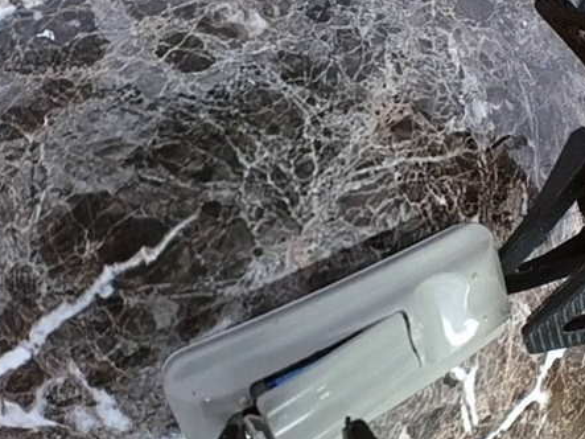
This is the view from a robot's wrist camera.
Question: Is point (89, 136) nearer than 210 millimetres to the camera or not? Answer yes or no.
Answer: Yes

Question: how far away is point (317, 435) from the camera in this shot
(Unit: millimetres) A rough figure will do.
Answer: 120 millimetres

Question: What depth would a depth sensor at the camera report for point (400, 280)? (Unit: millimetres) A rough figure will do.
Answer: 145 millimetres

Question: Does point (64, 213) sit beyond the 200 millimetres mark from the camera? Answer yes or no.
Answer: No

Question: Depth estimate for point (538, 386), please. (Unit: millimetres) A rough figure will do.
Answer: 201 millimetres

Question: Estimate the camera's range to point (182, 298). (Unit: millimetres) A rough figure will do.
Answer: 138 millimetres

